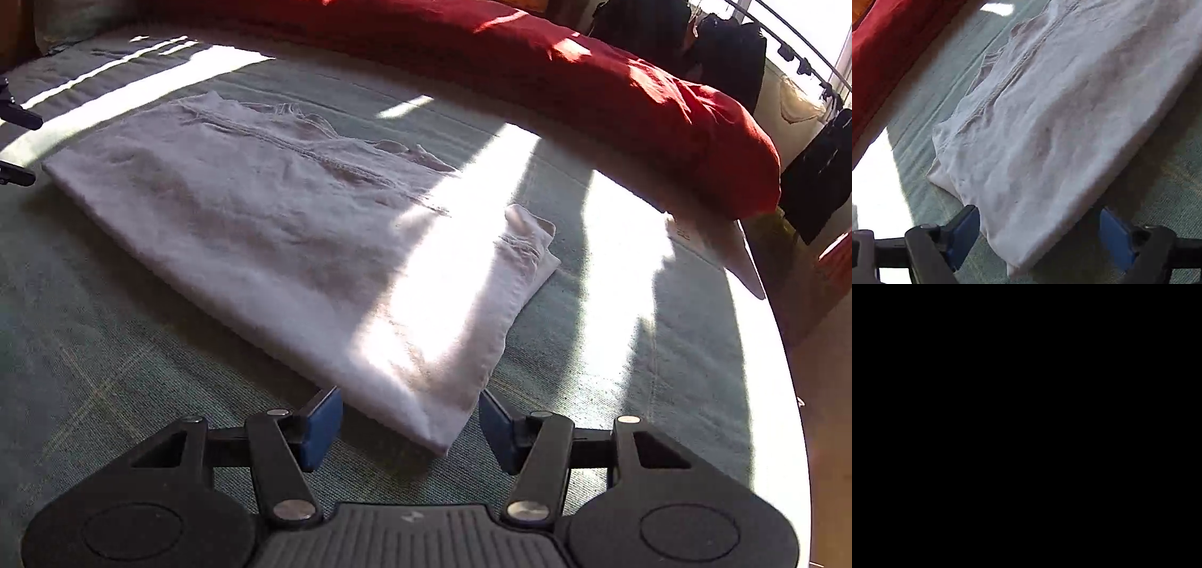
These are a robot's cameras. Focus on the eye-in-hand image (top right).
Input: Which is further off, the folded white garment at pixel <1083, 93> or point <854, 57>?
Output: Point <854, 57>
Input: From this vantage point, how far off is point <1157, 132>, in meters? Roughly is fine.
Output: 0.20 m
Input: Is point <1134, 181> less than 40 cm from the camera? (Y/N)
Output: Y
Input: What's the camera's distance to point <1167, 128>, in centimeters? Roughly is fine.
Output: 20 cm
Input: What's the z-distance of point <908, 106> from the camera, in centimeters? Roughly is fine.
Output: 52 cm
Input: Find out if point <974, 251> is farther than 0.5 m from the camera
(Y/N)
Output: N
